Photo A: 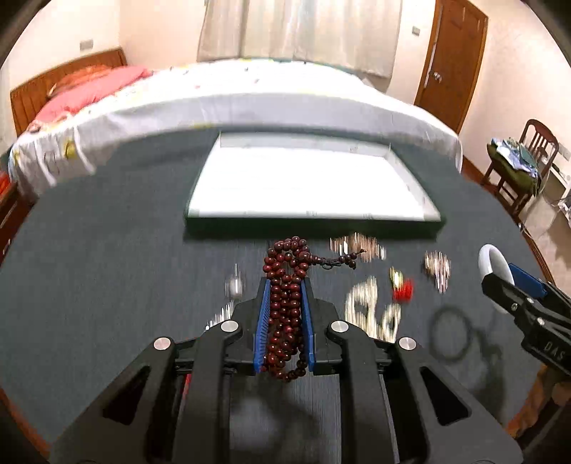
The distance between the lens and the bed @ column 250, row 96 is 47cm.
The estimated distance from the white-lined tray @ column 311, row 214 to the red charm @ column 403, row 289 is 12cm.
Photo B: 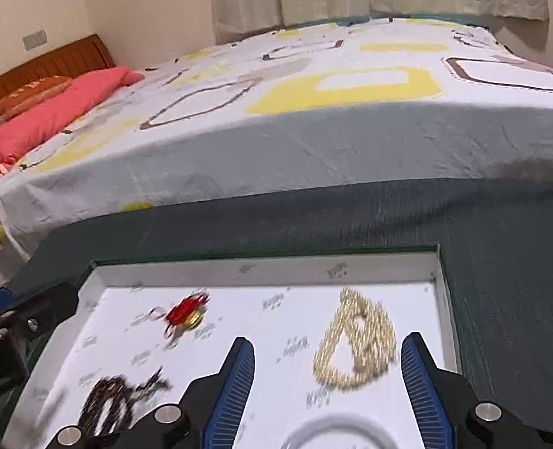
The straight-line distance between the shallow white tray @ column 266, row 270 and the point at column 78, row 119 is 123cm.
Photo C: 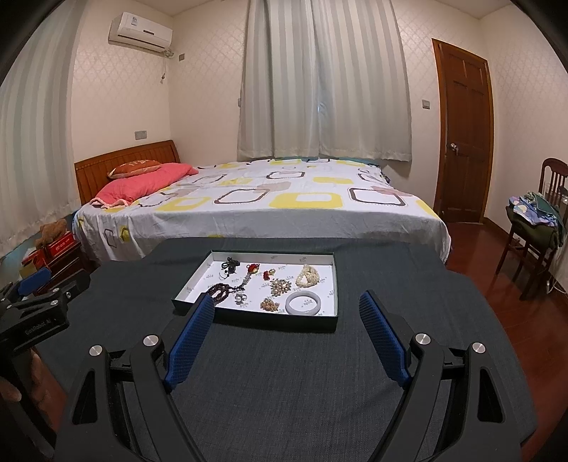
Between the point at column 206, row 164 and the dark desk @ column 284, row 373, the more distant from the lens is the point at column 206, row 164.
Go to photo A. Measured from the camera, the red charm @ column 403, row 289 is 20cm away.
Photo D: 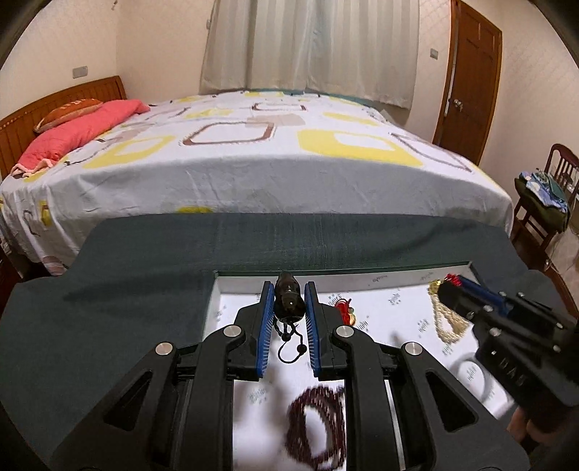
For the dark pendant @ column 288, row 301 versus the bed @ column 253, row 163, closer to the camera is the dark pendant.
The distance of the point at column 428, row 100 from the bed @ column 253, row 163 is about 197cm.
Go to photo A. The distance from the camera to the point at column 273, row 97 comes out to 48cm.
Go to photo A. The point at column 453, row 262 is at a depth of 23cm.
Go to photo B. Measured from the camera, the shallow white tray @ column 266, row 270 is 28cm away.
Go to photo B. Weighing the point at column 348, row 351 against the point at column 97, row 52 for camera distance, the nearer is the point at column 348, row 351.
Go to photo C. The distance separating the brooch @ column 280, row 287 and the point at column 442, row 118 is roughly 227cm.
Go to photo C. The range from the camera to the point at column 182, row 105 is 188cm.
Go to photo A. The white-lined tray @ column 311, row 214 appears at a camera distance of 22cm.
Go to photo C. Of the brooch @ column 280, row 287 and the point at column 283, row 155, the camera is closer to the brooch @ column 280, row 287.
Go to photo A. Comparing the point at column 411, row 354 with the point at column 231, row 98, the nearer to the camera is the point at column 411, row 354.
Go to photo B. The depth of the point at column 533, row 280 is 22cm.
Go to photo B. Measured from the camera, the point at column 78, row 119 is 114cm away.
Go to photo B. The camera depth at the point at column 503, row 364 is 18cm.
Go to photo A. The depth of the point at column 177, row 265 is 20cm.
